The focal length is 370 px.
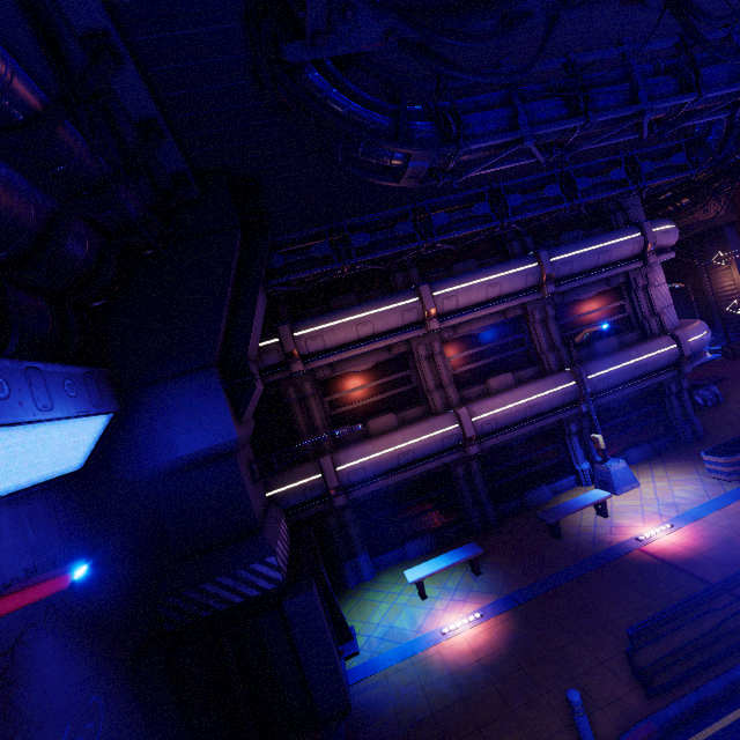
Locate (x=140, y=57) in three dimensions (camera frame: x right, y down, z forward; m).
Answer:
(-3.52, -4.79, 5.67)

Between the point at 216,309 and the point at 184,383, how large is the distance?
1861 millimetres

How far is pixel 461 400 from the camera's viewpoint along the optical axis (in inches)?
563

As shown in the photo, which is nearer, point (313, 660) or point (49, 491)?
point (49, 491)

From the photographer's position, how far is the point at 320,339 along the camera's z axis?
41.0 feet

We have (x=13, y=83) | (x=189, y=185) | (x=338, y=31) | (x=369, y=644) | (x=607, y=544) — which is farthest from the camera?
(x=607, y=544)

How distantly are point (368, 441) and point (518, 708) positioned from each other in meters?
7.62

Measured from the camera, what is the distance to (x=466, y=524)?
46.0 ft

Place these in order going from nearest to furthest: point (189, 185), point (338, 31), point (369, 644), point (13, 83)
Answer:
point (13, 83) → point (338, 31) → point (189, 185) → point (369, 644)

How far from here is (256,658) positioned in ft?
26.2

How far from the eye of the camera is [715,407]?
18422 mm

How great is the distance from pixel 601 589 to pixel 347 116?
1192cm

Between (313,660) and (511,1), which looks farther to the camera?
(313,660)

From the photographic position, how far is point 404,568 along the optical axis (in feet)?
42.9

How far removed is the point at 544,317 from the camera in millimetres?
14836

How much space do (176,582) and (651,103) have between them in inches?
533

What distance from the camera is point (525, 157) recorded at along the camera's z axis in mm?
7289

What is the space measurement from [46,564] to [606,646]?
35.7ft

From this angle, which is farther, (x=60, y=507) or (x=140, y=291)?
(x=140, y=291)

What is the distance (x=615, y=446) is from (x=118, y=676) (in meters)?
17.6

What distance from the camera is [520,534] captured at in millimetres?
12836

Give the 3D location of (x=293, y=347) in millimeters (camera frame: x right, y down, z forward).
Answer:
(-2529, -742, 12172)

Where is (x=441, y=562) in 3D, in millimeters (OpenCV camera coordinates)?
(2186, 5919, 11375)
